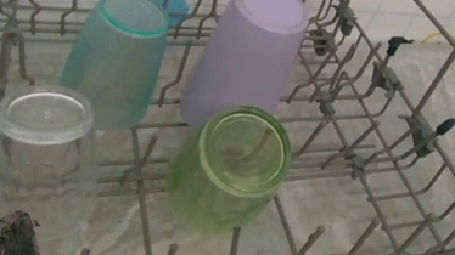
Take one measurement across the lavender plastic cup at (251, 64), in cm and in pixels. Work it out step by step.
True size ≈ 7.1 cm
Endpoints: (209, 43), (287, 83)
Size in the image = √((287 − 209)² + (83 − 43)²) = 88 px
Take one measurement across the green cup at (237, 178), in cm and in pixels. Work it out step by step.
True size ≈ 6.7 cm
Endpoints: (194, 135), (264, 205)
Size in the image = √((264 − 194)² + (205 − 135)²) = 99 px
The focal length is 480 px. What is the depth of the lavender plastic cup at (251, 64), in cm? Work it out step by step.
Distance from the camera = focal length × true size ÷ size in the image = 480 × 7.1 ÷ 88 = 38.7 cm
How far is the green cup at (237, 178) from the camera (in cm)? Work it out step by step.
Distance from the camera = focal length × true size ÷ size in the image = 480 × 6.7 ÷ 99 = 32.5 cm
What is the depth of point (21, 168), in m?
0.284
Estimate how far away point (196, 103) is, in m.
0.403
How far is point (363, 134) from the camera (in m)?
0.535
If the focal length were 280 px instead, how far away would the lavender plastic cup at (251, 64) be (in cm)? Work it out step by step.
Distance from the camera = focal length × true size ÷ size in the image = 280 × 7.1 ÷ 88 = 22.6 cm
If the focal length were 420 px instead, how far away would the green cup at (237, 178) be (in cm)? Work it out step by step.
Distance from the camera = focal length × true size ÷ size in the image = 420 × 6.7 ÷ 99 = 28.4 cm
